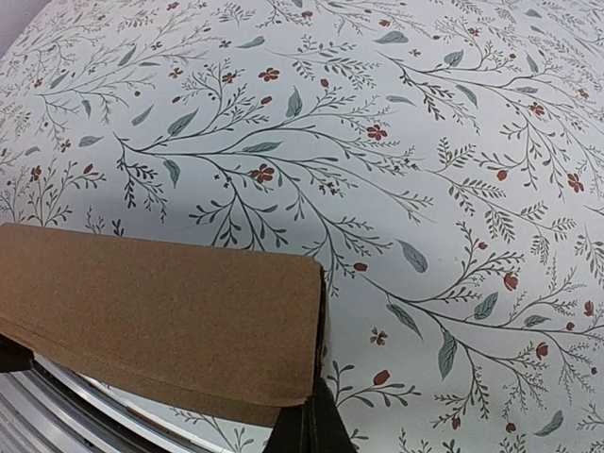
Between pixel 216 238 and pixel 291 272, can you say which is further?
pixel 216 238

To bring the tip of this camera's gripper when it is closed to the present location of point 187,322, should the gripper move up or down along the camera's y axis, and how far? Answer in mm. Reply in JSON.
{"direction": "up", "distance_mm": 23}

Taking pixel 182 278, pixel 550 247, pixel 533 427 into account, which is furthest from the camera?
pixel 550 247

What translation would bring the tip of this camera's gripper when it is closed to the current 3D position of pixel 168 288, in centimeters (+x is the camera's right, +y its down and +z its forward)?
(-4.6, -3.2, 0.5)

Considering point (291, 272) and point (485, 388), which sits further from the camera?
point (485, 388)

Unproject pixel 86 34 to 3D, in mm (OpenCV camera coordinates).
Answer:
(-296, -259, 316)

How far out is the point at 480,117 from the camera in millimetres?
226

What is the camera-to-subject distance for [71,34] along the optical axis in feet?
1.066

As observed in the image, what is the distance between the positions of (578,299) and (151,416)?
31.8cm

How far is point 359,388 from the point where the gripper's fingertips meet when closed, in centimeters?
9.9

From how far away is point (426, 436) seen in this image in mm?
160

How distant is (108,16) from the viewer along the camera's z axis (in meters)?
0.323

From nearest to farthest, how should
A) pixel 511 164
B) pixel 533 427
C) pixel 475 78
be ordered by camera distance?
pixel 533 427, pixel 511 164, pixel 475 78

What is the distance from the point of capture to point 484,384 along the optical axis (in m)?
0.167

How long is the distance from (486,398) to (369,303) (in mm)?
105

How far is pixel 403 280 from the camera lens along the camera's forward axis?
0.193 m

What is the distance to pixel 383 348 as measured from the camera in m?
0.181

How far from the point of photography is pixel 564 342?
0.549 ft

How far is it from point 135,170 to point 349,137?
171 mm

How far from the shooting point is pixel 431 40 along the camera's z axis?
0.256 metres

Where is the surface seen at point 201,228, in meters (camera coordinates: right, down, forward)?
(-0.070, 0.003, 0.213)

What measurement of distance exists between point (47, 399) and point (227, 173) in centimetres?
24.4

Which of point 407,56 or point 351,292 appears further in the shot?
point 407,56

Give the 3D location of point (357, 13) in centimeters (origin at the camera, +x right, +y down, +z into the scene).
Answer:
(5.4, -21.2, 27.4)

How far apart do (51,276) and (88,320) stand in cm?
3.5

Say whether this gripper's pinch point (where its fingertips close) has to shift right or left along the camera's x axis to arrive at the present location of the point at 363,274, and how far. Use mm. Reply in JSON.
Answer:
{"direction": "right", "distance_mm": 36}

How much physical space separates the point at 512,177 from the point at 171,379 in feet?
0.816
